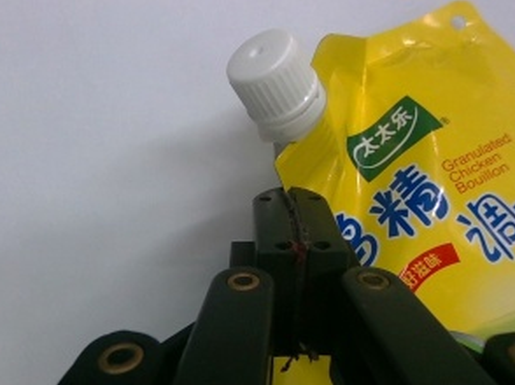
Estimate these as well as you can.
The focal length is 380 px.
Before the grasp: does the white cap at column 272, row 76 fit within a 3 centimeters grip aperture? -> yes
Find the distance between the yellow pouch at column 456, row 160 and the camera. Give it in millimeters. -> 104 millimeters
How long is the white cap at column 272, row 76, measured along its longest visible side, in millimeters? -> 25 millimeters
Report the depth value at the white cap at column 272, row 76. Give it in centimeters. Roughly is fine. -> 8 centimeters
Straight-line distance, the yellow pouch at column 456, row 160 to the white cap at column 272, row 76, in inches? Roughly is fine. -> 2 inches
